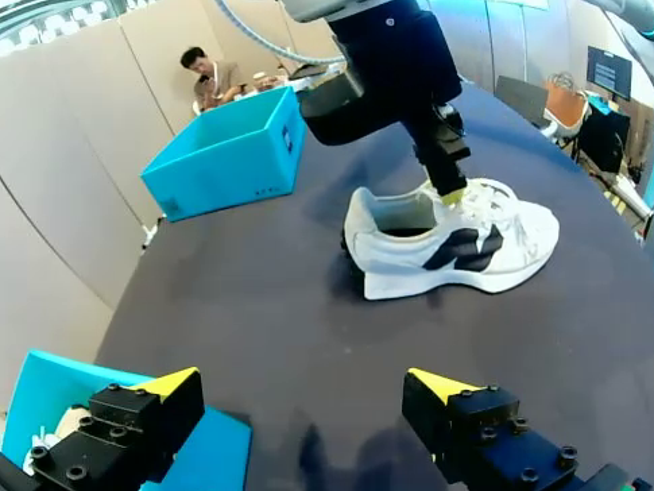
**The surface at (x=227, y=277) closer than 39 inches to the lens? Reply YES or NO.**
YES

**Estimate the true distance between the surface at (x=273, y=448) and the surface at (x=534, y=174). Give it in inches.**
~23.9 inches

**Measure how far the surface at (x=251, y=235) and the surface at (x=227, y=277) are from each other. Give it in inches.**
~3.6 inches

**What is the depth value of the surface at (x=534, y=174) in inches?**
~17.1 inches

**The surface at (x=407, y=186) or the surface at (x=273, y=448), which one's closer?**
The surface at (x=273, y=448)

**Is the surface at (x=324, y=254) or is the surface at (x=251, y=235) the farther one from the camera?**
The surface at (x=251, y=235)

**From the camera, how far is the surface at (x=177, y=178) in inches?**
~19.8 inches

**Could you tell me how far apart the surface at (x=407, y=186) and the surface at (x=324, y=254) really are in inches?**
~7.8 inches

